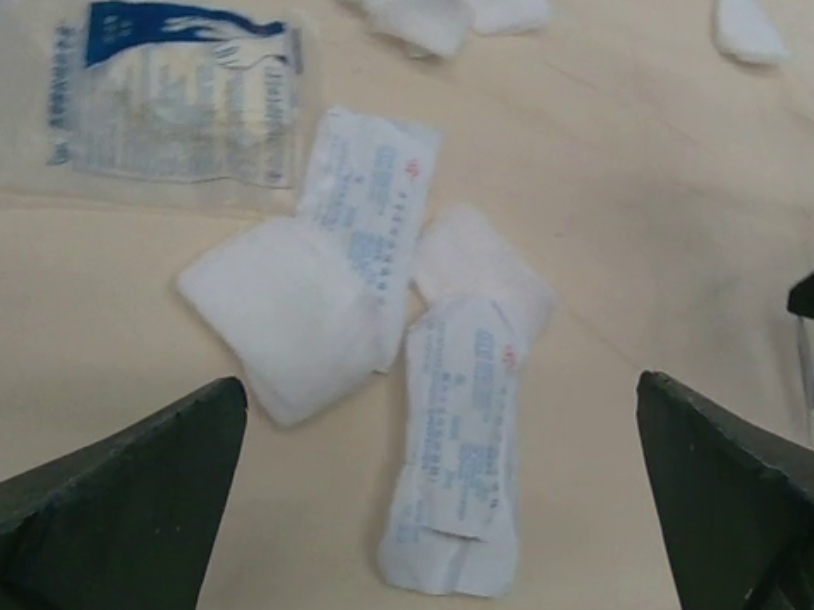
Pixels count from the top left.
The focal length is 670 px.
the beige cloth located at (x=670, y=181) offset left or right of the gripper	Right 5 inches.
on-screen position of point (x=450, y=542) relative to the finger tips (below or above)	Below.
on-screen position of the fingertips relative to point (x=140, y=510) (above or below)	Above.
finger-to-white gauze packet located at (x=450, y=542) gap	4 inches.
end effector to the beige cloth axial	8 inches.
